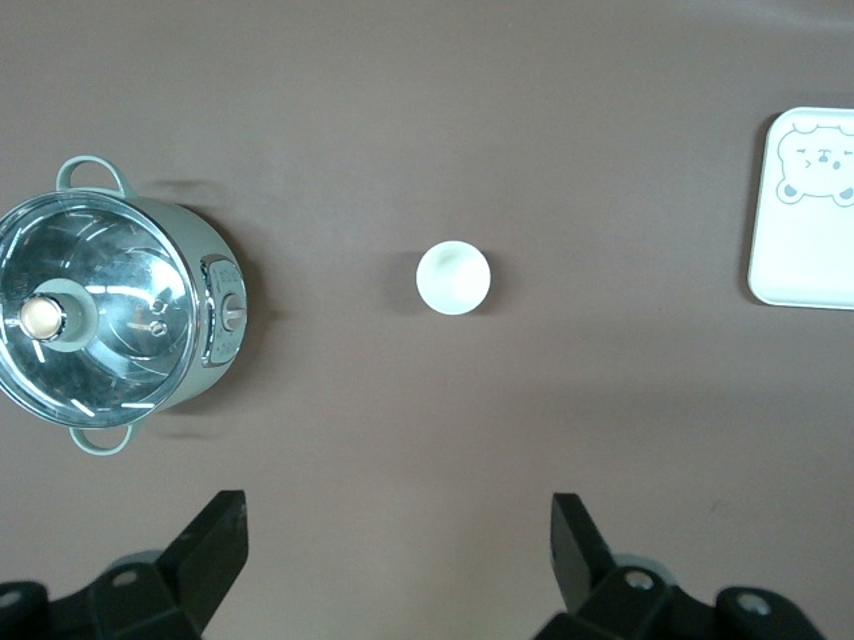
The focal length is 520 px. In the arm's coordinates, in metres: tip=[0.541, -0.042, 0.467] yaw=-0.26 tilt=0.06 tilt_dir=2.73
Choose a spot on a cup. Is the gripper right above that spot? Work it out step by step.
Cup: pixel (451, 276)
Spot straight below the gripper: (445, 345)
Gap right in the picture ~ 0.010 m
Gap up in the picture ~ 0.082 m
Picture right, in the arm's axes = (cos(yaw), sin(yaw)) = (cos(-0.26), sin(-0.26)) = (0.966, -0.257)
Picture up, in the arm's axes = (-sin(yaw), cos(yaw)) = (0.257, 0.966)
Move = gap right * picture right + gap up * picture up = 0.010 * (0.966, -0.257) + 0.082 * (0.257, 0.966) = (0.031, 0.077) m
Goal = tip + move = (0.541, -0.042) + (0.031, 0.077) = (0.572, 0.035) m
Distance to move = sqrt(0.031**2 + 0.077**2) = 0.083 m
Lined up (within 0.02 m)? 0.083 >= 0.02, so no
